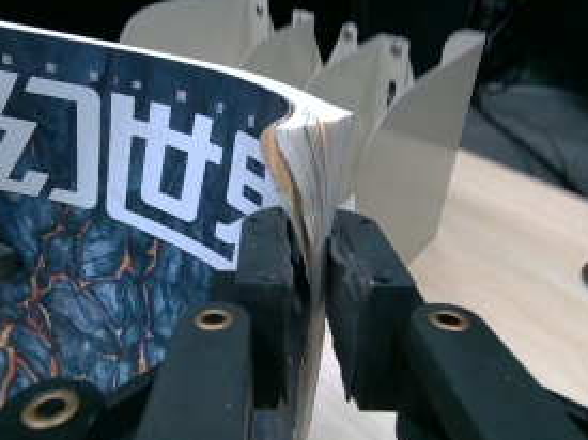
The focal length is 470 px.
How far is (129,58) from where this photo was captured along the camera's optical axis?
12.2 centimetres

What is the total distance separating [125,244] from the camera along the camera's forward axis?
0.15 meters

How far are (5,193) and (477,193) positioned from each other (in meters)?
0.40

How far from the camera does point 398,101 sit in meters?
0.24

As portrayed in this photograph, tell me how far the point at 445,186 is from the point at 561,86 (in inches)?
78.15

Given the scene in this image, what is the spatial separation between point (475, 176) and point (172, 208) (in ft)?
1.32

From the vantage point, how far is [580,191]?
4.875 ft

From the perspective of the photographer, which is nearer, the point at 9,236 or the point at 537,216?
the point at 9,236

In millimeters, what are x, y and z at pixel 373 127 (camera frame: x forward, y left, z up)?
(382, -64, 76)

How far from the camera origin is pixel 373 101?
372 mm

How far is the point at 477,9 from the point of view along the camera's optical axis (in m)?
1.87

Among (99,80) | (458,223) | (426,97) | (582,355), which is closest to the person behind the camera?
(99,80)

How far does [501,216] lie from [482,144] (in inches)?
54.46

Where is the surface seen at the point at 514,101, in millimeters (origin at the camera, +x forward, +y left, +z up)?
(1929, -887, 481)

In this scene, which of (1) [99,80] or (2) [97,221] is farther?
(2) [97,221]

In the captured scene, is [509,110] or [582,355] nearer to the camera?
[582,355]

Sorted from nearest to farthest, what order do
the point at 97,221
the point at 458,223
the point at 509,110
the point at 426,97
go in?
the point at 97,221 < the point at 426,97 < the point at 458,223 < the point at 509,110

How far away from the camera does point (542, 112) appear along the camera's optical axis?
6.089ft

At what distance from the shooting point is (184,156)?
0.13 m

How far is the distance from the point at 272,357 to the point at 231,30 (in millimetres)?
401

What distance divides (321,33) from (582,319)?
5.025 ft

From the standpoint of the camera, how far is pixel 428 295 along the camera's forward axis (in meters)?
0.36

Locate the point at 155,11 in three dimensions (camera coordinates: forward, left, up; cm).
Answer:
(36.0, 11.1, 16.6)
